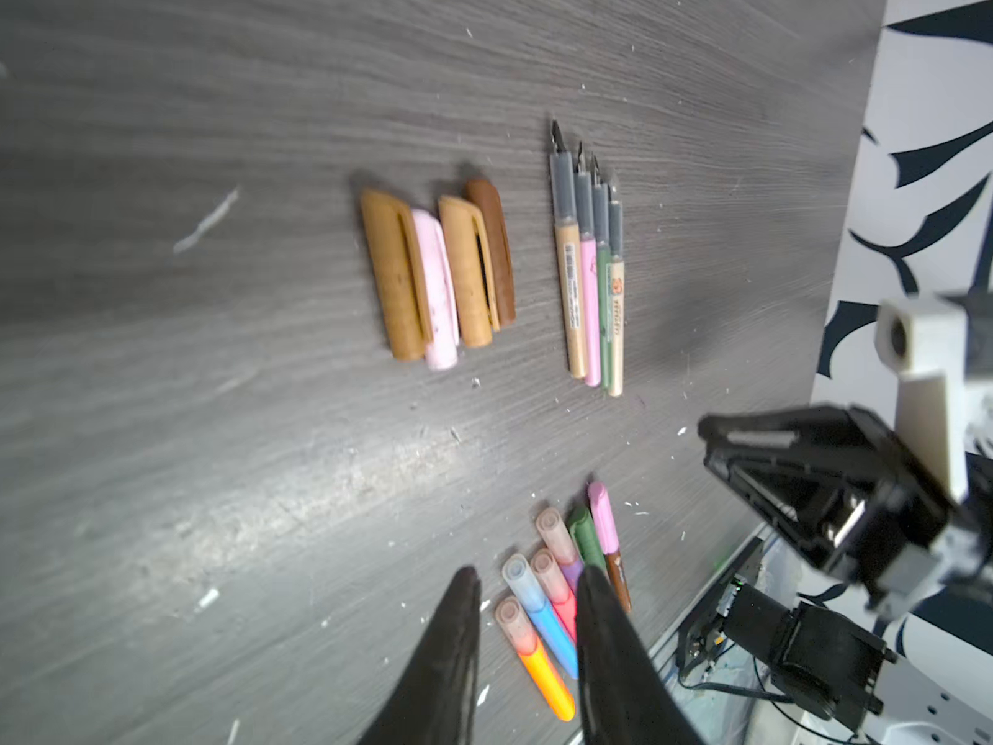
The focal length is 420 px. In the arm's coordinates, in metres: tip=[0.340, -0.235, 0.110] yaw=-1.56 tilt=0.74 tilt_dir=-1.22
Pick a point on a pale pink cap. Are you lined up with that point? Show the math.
Pale pink cap: at (545, 570)
Where the gripper would land if lowered vertically: (359, 444)
Gap right in the picture: about 0.097 m
Gap up in the picture: about -0.103 m
Picture right, in the arm's axes = (cos(yaw), sin(yaw)) = (cos(-1.56), sin(-1.56)) = (0.011, -1.000)
Picture up, in the arm's axes = (-sin(yaw), cos(yaw)) = (1.000, 0.011)
Move = gap right * picture right + gap up * picture up = 0.097 * (0.011, -1.000) + (-0.103) * (1.000, 0.011) = (-0.102, -0.098) m
New position = tip + move = (0.340, -0.235) + (-0.102, -0.098) = (0.238, -0.333) m
Distance to move = sqrt((-0.102)^2 + (-0.098)^2) = 0.141 m
Lined up (within 0.02 m)? 0.141 >= 0.02, so no
